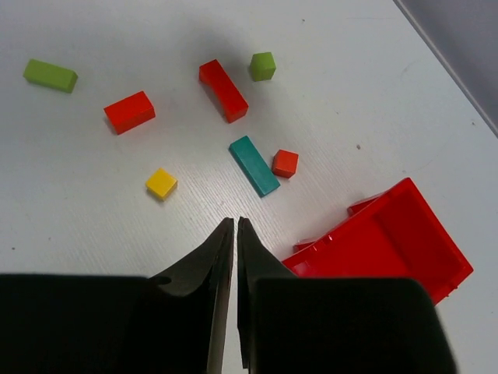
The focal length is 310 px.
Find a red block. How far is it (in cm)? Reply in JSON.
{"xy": [213, 75], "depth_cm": 37.3}
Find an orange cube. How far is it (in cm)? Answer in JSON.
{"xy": [284, 167], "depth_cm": 36.2}
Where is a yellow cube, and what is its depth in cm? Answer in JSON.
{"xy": [161, 183], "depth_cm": 33.2}
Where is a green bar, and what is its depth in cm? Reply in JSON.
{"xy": [45, 74], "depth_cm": 34.8}
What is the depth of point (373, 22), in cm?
47.2
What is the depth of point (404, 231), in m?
0.360
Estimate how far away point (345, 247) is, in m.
0.377
